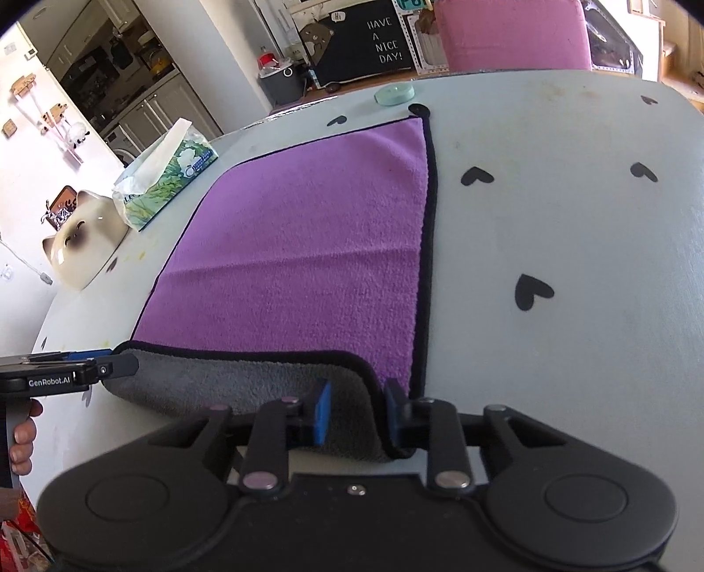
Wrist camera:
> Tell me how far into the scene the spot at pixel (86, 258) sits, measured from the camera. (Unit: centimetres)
39.6cm, roughly.
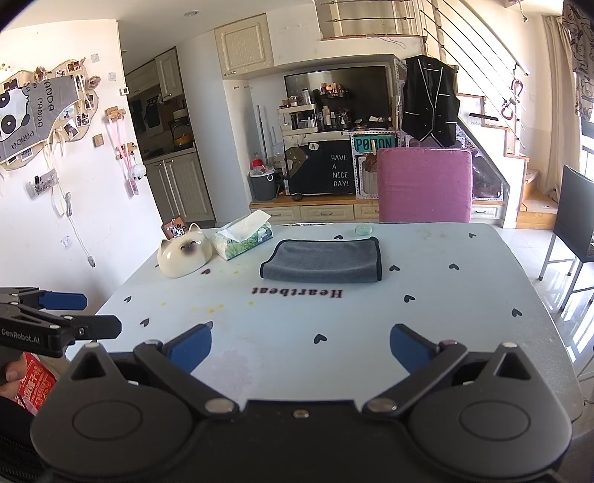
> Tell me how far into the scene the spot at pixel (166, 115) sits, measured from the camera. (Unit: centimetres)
267.8cm, roughly.
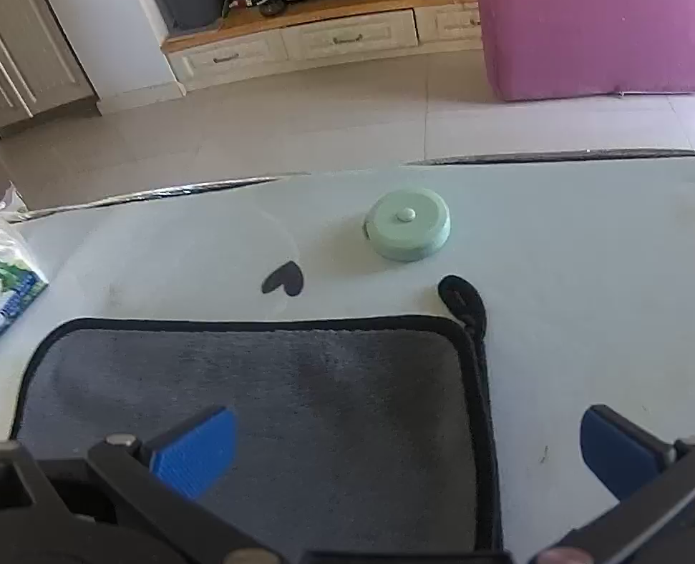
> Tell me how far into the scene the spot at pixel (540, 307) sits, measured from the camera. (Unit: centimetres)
26.9cm, roughly.
